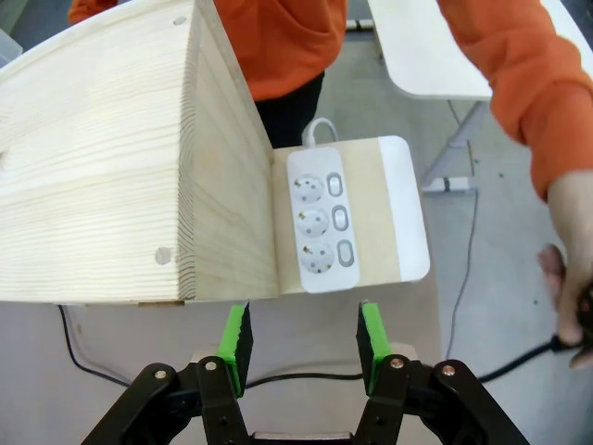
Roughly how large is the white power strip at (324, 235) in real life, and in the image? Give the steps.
True size ~ 17.8 cm
Endpoints: (312, 148), (332, 290)
Size in pixels = sqrt((332 - 312)**2 + (290 - 148)**2) = 143 px
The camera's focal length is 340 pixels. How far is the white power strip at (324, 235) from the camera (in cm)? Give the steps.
Depth = focal length * true size / size in pixels = 340 * 17.8 / 143 = 42.3 cm
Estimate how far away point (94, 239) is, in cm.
14.6
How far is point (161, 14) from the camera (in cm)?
17.0
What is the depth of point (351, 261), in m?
0.381
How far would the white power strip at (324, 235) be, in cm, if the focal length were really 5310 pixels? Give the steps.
Depth = focal length * true size / size in pixels = 5310 * 17.8 / 143 = 661.0 cm
